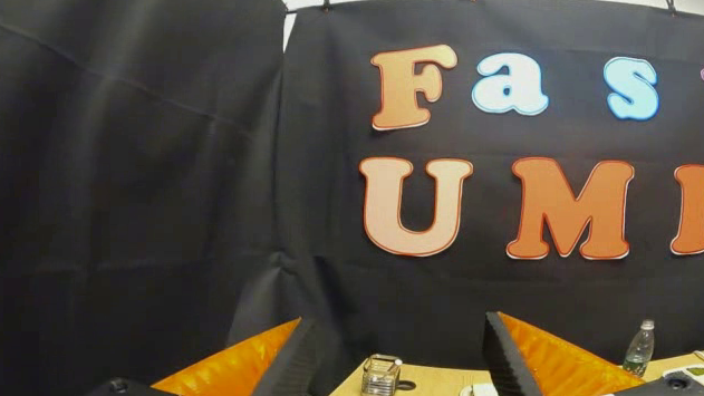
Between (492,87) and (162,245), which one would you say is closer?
(162,245)

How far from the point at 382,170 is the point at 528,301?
23.68 inches

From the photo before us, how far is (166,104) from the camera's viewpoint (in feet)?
2.35

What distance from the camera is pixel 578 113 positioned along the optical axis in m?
0.86

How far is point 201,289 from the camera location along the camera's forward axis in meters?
0.81

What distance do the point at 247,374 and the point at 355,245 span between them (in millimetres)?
929

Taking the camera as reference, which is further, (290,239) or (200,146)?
(290,239)

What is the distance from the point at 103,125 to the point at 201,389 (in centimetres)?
67.7

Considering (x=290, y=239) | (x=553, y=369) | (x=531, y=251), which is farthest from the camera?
(x=290, y=239)

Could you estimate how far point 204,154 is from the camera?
84.6 centimetres

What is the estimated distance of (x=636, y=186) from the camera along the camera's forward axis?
786 mm

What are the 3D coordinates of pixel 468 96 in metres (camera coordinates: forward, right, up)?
(0.960, 0.335, 0.334)

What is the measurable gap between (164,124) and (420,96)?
0.72 metres

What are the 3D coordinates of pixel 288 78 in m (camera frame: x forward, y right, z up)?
(1.150, -0.227, 0.457)

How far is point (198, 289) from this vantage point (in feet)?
2.62

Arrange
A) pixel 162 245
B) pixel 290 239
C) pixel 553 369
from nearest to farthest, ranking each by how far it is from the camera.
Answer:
pixel 553 369 → pixel 162 245 → pixel 290 239

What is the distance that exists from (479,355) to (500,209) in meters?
0.50

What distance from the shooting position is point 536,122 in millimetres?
896

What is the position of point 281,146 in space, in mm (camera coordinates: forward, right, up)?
(1126, -229, 183)

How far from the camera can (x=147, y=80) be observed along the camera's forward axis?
25.76 inches

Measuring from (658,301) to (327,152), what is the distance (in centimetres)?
117.8

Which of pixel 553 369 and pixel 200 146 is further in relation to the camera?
pixel 200 146

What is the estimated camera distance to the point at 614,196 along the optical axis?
2.660ft
